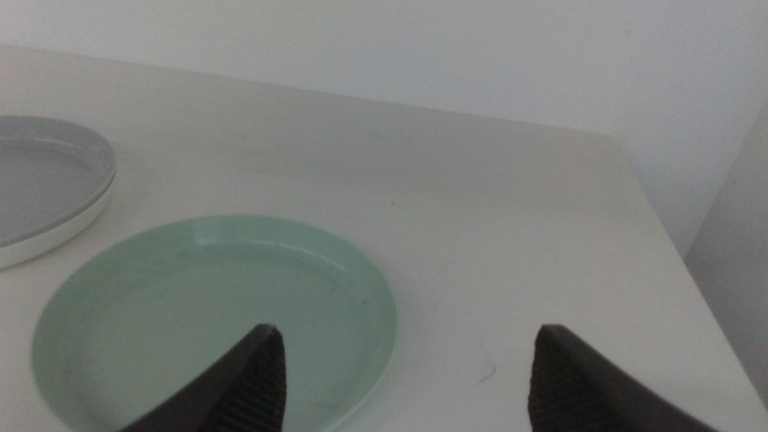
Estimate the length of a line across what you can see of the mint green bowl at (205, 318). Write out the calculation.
Physical size ≈ 19.2 cm
Edges: (37, 324), (396, 324)
Size in pixels = 396 − 37 = 359 px
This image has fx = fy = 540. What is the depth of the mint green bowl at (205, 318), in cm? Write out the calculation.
Distance = focal length × physical size ÷ size in pixels = 540 × 19.2 ÷ 359 = 28.9 cm
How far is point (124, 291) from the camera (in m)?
0.33
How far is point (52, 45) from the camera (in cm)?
64.2
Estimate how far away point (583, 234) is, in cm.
44.5
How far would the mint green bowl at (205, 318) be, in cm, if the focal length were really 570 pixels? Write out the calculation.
Distance = focal length × physical size ÷ size in pixels = 570 × 19.2 ÷ 359 = 30.5 cm
